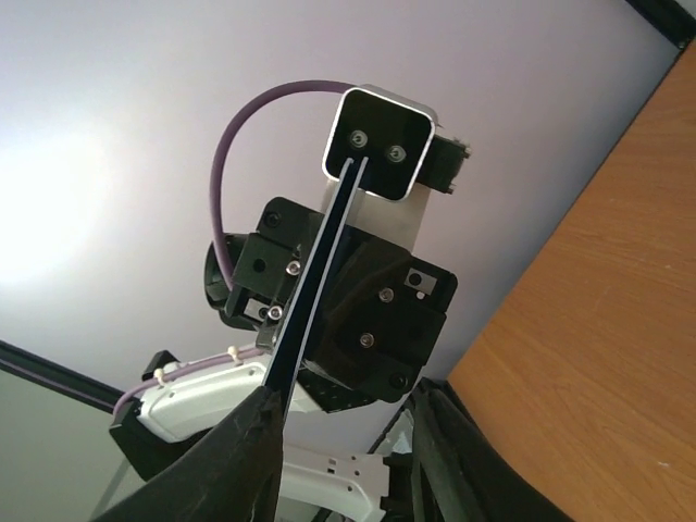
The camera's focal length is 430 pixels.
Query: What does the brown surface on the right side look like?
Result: It is a flat, orange-brown surface with a wood grain.
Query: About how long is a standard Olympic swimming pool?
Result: 50 metres.
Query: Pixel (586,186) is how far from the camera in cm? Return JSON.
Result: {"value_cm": 67.6}
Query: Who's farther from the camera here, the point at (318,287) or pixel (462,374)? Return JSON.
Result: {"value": "pixel (462,374)"}
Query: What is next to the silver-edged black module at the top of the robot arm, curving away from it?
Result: A purple cable curves away from the module.
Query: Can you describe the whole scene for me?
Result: A robot arm with black and white parts is seen against a pale, plain background, with a bright glow on the left. Dark gripper fingers reach in from the bottom edge, and a long, thin dark strip with pale edges extends up from near them. A wood-grained surface fills the right side.
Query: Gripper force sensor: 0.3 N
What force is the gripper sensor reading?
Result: The gripper force sensor reads 0.3 N.
